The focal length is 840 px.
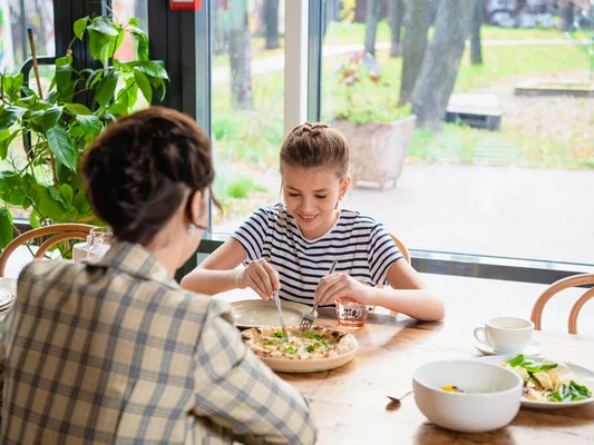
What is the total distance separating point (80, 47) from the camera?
3395 mm

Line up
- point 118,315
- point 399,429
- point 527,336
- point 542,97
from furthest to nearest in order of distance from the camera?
point 542,97 → point 527,336 → point 399,429 → point 118,315

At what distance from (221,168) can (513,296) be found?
4.10 ft

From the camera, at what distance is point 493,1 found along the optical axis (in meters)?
2.92

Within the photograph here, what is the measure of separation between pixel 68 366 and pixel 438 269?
2120 millimetres

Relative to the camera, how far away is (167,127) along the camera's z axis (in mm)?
1174

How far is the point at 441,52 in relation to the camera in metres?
3.00

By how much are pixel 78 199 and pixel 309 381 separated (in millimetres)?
1863

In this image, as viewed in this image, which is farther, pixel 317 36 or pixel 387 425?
pixel 317 36

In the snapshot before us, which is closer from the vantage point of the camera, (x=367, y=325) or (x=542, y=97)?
(x=367, y=325)

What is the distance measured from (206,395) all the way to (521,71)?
2.16m

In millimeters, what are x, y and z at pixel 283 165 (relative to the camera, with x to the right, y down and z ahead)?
(-35, -151, 2213)

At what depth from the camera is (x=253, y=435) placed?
121 cm

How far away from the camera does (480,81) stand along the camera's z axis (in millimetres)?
2982

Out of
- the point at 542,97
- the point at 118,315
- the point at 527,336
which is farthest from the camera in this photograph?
the point at 542,97

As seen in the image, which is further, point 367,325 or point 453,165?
point 453,165

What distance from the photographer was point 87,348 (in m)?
1.12

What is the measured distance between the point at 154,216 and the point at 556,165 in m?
2.10

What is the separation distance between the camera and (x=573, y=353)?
1755 millimetres

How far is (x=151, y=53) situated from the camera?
3338 millimetres

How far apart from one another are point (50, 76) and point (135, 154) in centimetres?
256

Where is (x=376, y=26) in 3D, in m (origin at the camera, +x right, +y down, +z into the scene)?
(0.29, -0.72, 3.07)

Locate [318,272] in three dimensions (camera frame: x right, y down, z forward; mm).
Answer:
(58, 137, 2318)
